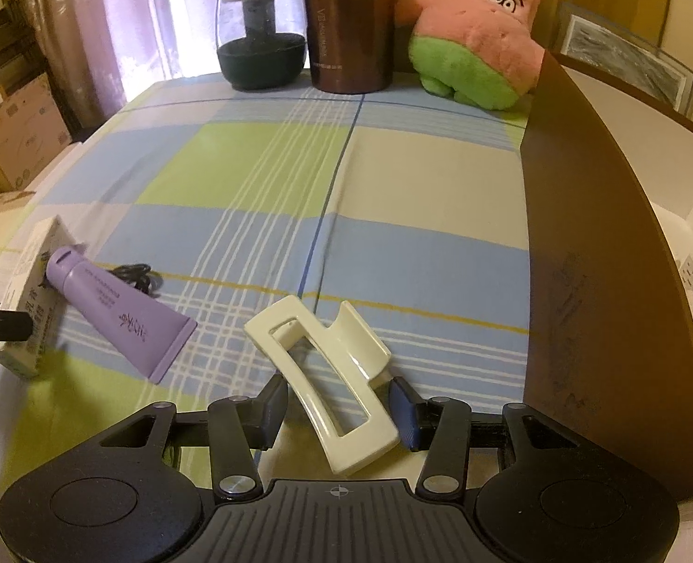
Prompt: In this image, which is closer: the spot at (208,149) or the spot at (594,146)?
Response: The spot at (594,146).

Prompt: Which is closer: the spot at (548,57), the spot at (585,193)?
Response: The spot at (585,193).

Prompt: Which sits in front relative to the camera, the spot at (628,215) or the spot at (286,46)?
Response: The spot at (628,215).

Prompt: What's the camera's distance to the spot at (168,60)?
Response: About 117.3 centimetres.

